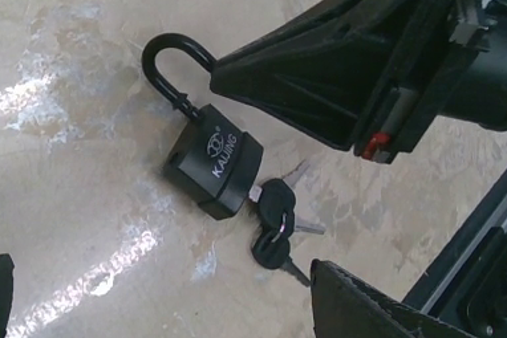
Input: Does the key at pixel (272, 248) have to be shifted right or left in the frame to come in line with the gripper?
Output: left
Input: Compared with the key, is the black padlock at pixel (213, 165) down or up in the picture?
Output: up
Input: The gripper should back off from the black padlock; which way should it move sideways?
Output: left
